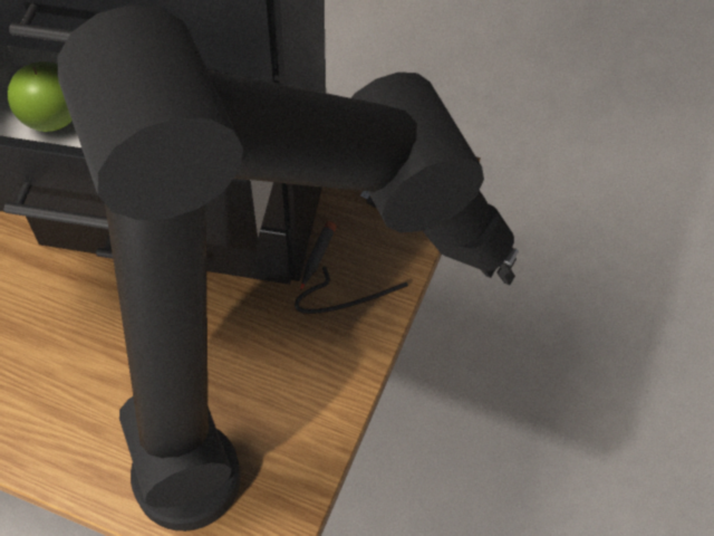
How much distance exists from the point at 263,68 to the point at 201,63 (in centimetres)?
31.2

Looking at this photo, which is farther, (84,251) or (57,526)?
(57,526)

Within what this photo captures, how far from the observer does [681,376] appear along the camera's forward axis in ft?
6.52

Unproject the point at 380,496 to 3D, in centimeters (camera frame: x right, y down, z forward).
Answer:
(4.5, 43.0, 184.7)

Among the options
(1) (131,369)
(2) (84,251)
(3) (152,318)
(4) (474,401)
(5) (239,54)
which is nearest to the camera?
(3) (152,318)

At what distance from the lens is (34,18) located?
0.92m

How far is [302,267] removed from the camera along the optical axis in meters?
1.27

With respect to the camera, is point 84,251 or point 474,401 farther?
point 474,401

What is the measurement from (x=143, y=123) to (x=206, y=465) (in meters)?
0.51

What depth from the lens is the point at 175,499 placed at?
3.340 ft

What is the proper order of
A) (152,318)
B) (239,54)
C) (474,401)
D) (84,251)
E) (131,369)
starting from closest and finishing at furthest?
(152,318), (131,369), (239,54), (84,251), (474,401)

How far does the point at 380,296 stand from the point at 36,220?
0.44 meters

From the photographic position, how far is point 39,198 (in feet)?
3.18

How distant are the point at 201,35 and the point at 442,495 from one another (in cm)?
118.7

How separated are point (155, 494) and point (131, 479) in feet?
0.36

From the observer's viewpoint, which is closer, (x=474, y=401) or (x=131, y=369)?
(x=131, y=369)

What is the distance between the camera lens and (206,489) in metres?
1.03

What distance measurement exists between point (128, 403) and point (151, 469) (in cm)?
7.8

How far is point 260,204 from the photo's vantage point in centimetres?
97.9

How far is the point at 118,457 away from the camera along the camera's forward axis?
1.13 m

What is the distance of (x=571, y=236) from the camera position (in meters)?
2.17

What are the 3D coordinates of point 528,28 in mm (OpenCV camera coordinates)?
(438, -613, 2509)

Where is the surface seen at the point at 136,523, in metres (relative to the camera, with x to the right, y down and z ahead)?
(-0.246, 0.284, 1.092)
